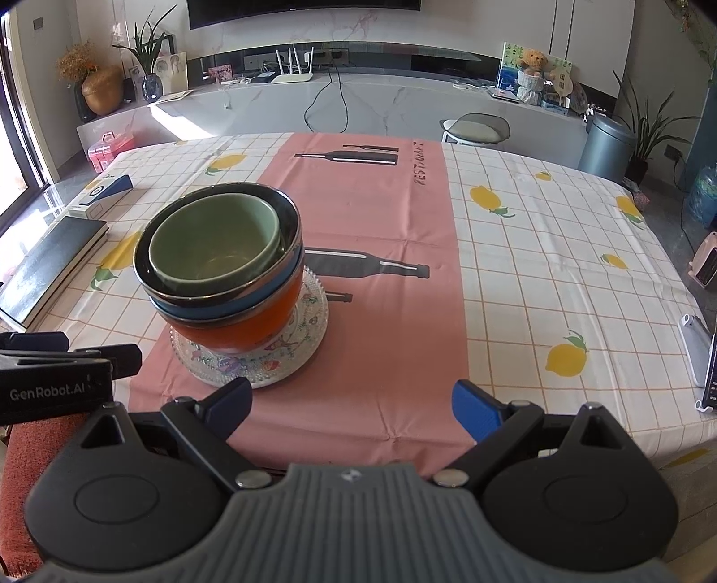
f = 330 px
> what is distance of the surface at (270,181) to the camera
44.6 centimeters.
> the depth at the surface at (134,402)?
22.8 centimeters.
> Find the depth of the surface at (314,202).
40.3 centimeters.
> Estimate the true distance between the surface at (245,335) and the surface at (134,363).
8.7 centimeters.
